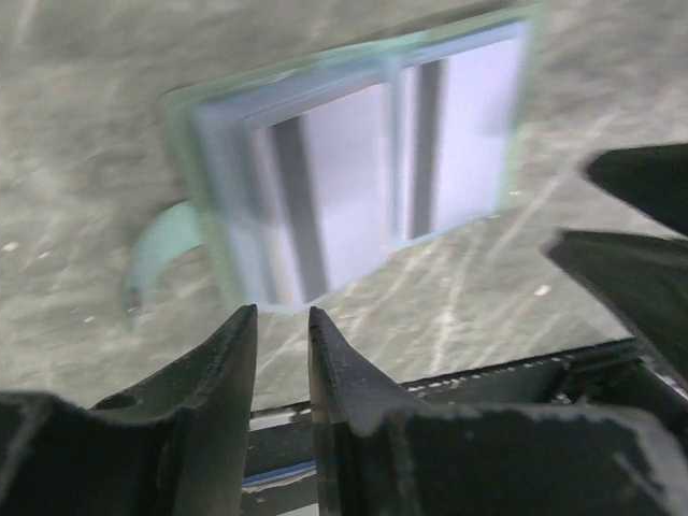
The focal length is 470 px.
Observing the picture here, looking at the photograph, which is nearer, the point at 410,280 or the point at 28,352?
the point at 28,352

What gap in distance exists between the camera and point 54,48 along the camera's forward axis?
0.13 m

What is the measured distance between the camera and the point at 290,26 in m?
0.16

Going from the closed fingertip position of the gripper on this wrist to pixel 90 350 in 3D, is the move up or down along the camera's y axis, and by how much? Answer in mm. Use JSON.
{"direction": "down", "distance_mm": 22}

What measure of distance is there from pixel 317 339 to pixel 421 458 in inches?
3.13

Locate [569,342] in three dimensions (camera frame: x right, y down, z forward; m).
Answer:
(0.195, 0.074, 0.422)

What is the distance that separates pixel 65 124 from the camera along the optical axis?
14.1 cm

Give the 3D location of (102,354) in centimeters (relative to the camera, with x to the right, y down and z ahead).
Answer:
(-10.8, 4.3, 19.7)

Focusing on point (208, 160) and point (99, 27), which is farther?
point (208, 160)

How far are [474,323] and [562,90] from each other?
0.16m

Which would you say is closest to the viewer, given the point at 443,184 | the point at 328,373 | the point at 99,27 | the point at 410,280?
the point at 328,373

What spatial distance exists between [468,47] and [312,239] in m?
0.10

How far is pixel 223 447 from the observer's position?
7.3 centimetres

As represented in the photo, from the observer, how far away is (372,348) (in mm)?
290

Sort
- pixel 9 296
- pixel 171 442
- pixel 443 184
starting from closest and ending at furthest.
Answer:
pixel 171 442
pixel 9 296
pixel 443 184

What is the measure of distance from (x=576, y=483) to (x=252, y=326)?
0.10m

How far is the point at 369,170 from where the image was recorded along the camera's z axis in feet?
0.61

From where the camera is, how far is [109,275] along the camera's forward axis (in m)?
0.18

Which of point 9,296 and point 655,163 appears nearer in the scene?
point 9,296

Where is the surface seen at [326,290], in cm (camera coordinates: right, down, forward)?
(-0.9, 1.5, 21.0)

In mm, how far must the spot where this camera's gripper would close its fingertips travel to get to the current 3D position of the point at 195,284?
70

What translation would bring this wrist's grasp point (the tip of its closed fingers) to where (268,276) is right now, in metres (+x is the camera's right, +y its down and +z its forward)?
(-0.012, -0.011, 0.044)

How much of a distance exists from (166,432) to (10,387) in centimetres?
19.1

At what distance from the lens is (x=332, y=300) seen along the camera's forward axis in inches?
9.73

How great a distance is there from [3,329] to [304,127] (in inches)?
5.51

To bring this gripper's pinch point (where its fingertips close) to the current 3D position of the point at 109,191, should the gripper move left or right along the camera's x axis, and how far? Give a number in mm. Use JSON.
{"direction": "left", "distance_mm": 64}

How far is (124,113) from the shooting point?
0.484 feet
